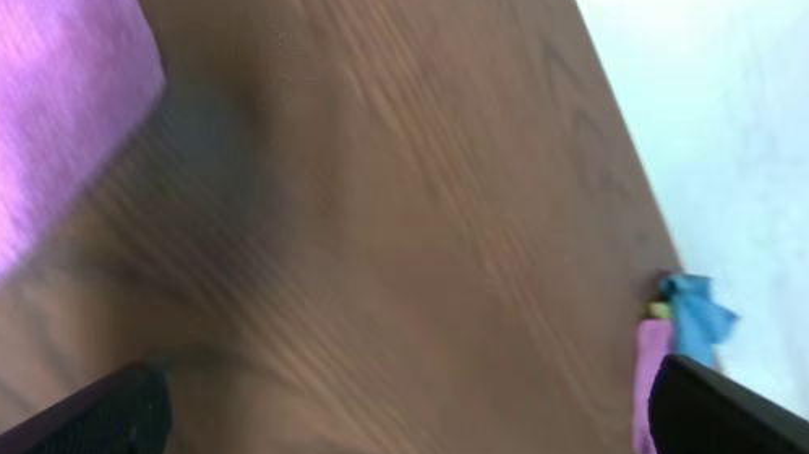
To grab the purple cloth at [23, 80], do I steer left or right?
Left.

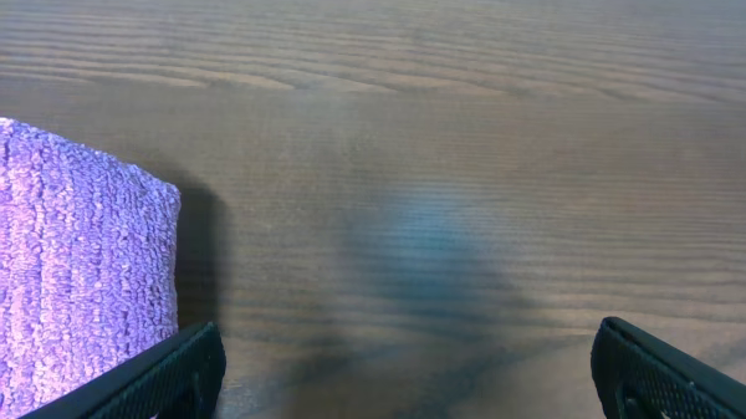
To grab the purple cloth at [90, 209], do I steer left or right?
Left.

